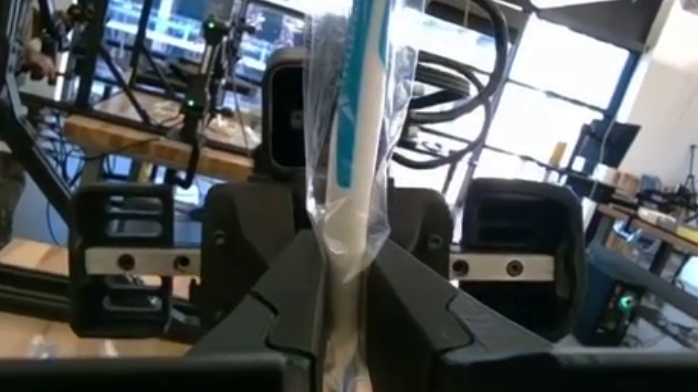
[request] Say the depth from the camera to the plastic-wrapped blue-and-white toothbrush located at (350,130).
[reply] 8.7 centimeters
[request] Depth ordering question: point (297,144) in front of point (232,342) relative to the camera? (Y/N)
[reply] N
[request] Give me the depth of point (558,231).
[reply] 19.5 centimeters
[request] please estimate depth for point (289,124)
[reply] 22.2 centimeters
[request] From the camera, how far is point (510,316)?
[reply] 20.1 centimeters
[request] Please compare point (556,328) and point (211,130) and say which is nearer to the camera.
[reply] Point (556,328)
